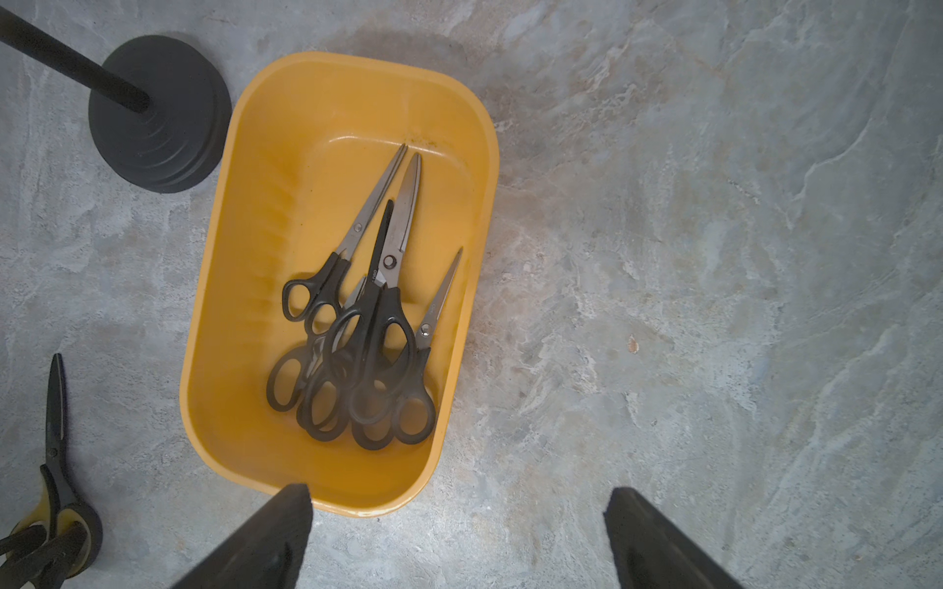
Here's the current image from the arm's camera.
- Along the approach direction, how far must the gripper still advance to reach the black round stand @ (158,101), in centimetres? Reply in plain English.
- The forward offset of the black round stand @ (158,101) from the gripper's fingertips along the gripper's axis is 23.8 cm.
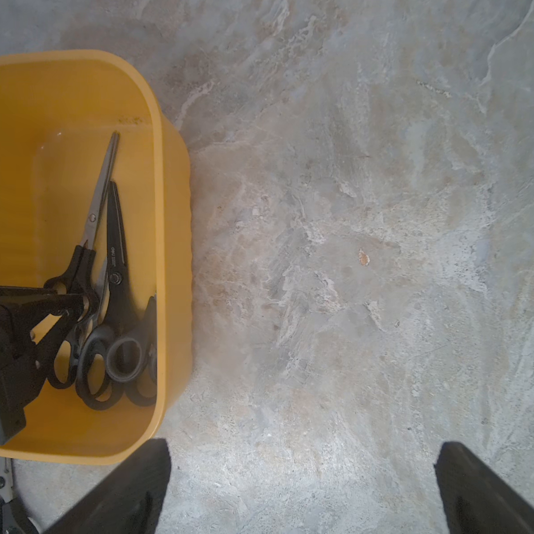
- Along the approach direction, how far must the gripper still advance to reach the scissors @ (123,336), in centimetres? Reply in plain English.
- The forward offset of the scissors @ (123,336) from the gripper's fingertips along the gripper's axis is 14.1 cm.
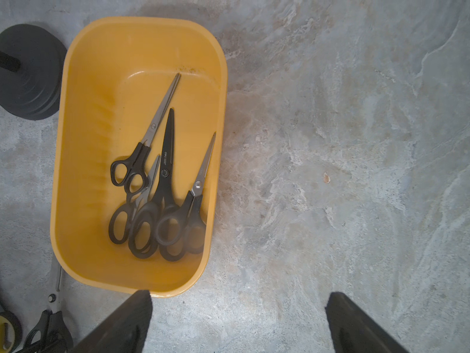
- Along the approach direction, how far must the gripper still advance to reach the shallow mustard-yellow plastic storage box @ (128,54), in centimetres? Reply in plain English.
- The forward offset of the shallow mustard-yellow plastic storage box @ (128,54) from the gripper's fingertips along the gripper's axis is 20.6 cm.
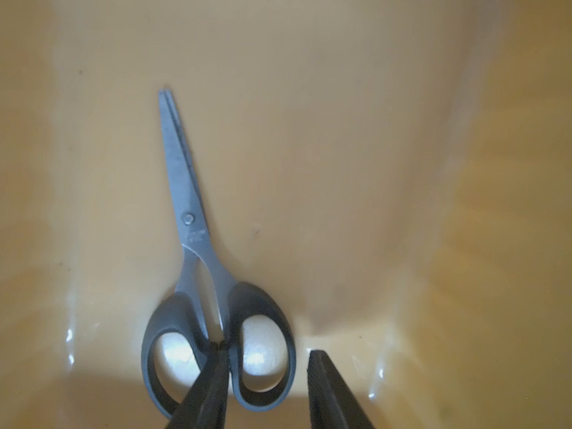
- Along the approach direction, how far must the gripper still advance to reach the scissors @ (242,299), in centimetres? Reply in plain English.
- The forward offset of the scissors @ (242,299) from the gripper's fingertips along the gripper's axis is 1.5 cm.
